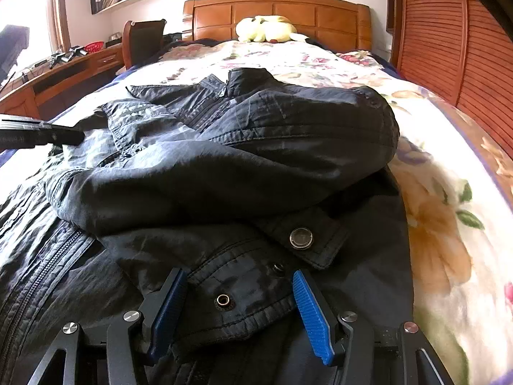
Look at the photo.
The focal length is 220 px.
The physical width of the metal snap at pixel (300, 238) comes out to 0.5 inches.
